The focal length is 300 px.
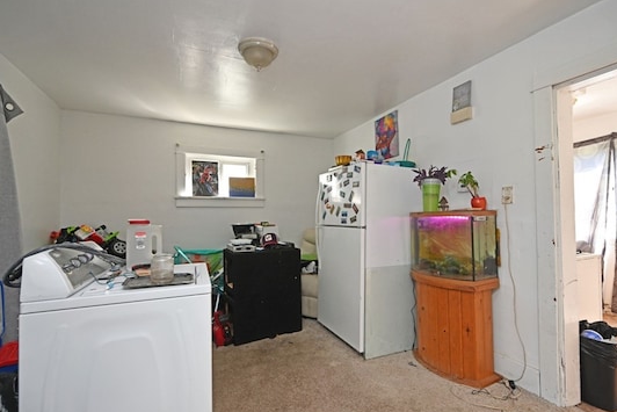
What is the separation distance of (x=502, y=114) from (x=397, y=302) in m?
1.68

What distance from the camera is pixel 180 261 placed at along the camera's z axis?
3.26 m

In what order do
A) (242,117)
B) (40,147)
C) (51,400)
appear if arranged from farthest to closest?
(242,117)
(40,147)
(51,400)

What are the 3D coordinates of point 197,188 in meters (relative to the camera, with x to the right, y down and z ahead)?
(-1.40, -0.22, 3.79)

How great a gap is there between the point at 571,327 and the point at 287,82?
2677 millimetres

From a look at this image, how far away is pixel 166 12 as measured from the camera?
1672 millimetres

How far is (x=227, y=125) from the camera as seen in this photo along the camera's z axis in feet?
12.5

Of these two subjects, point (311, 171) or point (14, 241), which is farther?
point (311, 171)

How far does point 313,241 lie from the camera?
3.93m

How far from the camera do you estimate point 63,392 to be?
102cm

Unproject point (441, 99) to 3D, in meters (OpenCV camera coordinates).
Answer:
(1.17, -0.94, 2.58)

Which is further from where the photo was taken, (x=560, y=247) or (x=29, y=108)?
(x=29, y=108)

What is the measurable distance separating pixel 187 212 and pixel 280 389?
242 centimetres

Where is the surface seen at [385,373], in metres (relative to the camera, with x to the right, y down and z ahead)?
(0.58, 1.25, 2.18)

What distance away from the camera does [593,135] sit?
3.39m

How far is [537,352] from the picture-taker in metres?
1.85

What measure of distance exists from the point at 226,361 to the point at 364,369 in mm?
1100

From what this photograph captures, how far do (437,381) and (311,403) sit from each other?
36.0 inches

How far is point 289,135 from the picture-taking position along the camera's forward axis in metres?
4.22

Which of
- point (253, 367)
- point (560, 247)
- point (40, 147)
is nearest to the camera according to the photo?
point (560, 247)

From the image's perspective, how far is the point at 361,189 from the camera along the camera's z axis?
2.42 meters

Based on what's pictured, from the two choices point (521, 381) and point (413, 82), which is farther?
point (413, 82)

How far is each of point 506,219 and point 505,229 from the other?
0.22 ft
